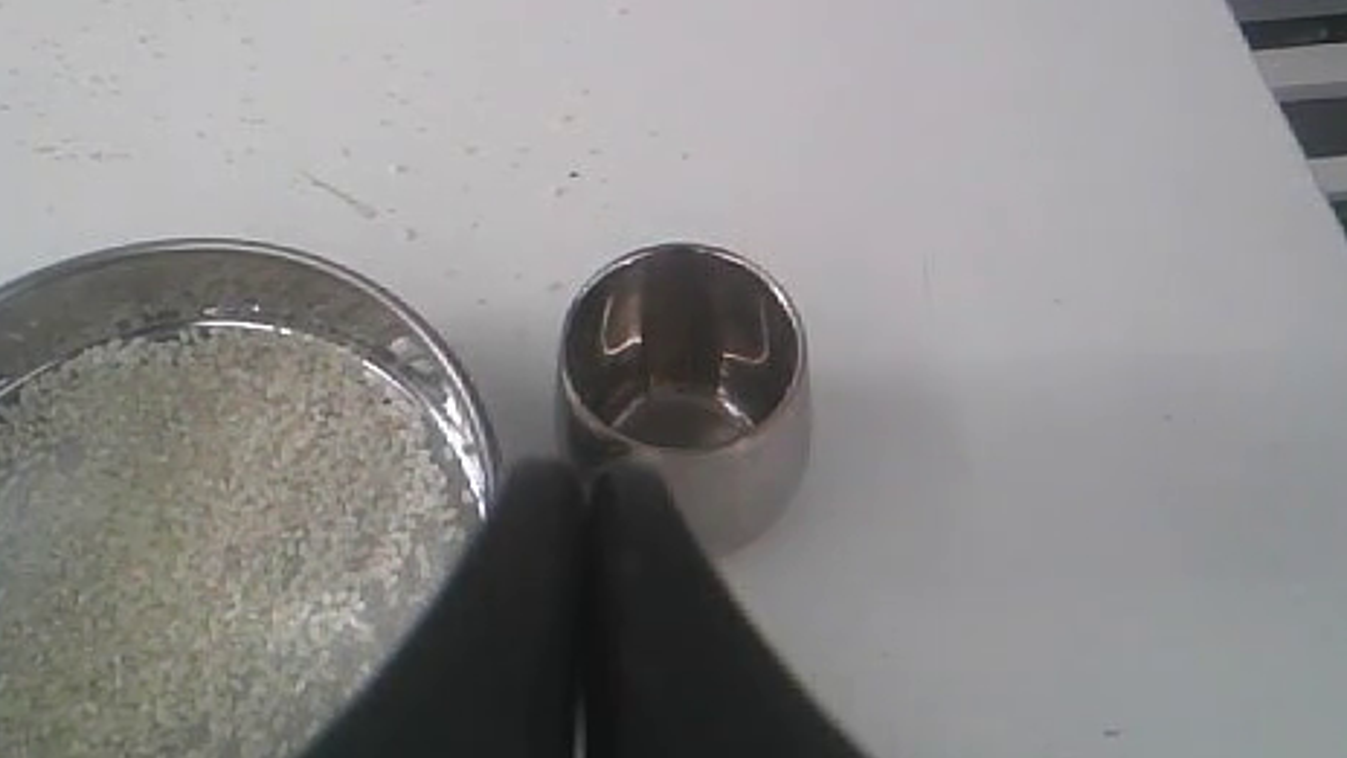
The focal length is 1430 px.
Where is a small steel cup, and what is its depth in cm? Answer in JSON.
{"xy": [683, 361], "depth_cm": 43.7}
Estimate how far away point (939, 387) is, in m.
0.457
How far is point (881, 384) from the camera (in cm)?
45.9
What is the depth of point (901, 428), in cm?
44.8
